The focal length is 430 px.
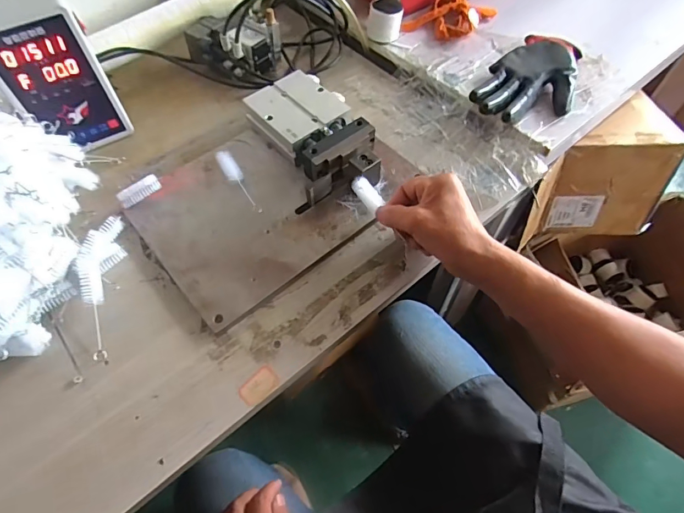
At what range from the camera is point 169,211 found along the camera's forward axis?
20.29 inches

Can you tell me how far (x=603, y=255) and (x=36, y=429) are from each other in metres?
1.277

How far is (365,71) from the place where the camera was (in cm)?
67.3

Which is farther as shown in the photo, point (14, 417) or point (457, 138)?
point (457, 138)

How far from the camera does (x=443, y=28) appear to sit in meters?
0.674

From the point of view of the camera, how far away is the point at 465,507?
48.4 cm

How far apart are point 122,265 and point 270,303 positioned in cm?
18.0

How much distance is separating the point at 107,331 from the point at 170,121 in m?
0.331

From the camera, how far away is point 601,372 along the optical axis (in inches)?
14.56

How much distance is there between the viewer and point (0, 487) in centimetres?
36.6

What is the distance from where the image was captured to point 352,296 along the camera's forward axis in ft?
1.504

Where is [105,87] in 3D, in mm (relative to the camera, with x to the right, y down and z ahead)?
(-301, -215, 539)

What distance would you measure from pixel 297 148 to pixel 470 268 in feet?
0.857

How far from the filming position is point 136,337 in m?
0.437

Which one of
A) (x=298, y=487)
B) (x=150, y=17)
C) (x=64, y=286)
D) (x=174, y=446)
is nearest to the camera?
(x=174, y=446)

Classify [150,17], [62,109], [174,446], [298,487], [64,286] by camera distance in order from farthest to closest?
1. [298,487]
2. [150,17]
3. [62,109]
4. [64,286]
5. [174,446]

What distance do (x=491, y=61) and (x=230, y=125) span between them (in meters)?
0.401

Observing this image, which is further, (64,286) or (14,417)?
(64,286)

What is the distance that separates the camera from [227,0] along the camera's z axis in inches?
26.14

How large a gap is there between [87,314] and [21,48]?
0.987 feet

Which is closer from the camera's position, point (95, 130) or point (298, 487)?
point (95, 130)

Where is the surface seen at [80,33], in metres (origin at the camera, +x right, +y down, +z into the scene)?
(-0.303, -0.258, 0.490)

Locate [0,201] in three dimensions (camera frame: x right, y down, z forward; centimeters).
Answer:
(-32.1, -5.2, 39.6)
